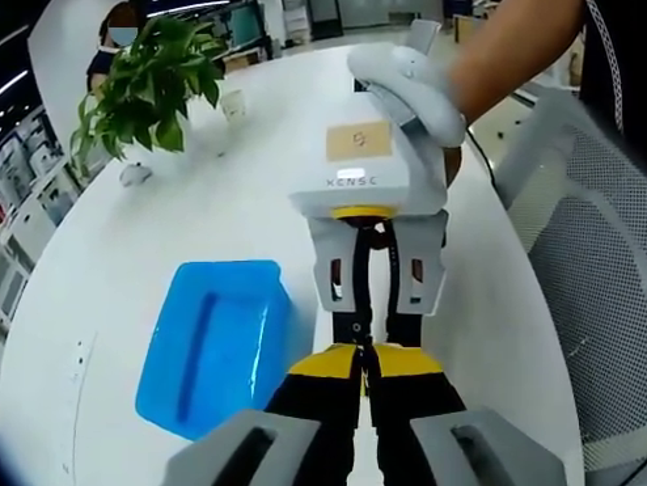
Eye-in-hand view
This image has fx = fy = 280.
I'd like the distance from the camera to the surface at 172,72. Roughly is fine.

39 cm

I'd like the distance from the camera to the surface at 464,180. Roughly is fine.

34 cm

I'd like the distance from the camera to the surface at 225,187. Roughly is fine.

45 cm

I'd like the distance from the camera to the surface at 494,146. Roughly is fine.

159 cm

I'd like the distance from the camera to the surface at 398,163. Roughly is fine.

9 cm

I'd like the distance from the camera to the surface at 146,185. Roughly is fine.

56 cm

